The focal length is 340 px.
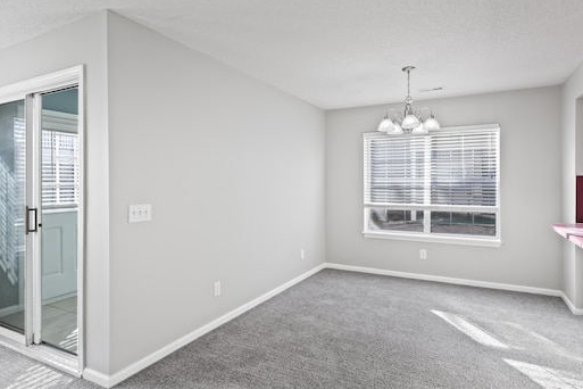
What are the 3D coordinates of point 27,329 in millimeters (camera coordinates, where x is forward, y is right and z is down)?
(2988, -2176, 1121)

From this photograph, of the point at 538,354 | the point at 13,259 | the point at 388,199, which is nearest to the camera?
the point at 538,354

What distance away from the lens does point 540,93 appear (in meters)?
3.87

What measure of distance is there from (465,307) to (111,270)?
11.3 feet

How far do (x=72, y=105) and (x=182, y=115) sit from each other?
1.24 m

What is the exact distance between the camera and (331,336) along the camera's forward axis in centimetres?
304

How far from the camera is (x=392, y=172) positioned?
4.93 metres

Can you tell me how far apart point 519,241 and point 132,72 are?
458 cm

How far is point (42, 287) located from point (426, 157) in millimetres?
4611

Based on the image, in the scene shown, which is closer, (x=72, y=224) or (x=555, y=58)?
(x=555, y=58)

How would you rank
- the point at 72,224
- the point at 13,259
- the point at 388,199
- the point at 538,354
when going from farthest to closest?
the point at 388,199 > the point at 72,224 > the point at 13,259 > the point at 538,354

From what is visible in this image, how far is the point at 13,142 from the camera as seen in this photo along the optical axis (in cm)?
321

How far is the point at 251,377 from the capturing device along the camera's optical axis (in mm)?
2441

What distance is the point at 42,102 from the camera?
3.02 m

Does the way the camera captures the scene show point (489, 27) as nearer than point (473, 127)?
Yes

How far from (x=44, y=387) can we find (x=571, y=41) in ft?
15.6

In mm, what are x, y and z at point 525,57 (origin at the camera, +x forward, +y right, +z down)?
(2980, 2208, -1289)

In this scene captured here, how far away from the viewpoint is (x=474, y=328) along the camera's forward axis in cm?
308

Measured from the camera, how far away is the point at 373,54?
3.00 meters

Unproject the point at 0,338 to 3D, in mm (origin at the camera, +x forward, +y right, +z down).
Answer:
(3185, -2543, 1267)

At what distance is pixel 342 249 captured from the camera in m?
5.30

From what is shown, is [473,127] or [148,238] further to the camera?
[473,127]

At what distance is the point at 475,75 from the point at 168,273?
3.66 meters
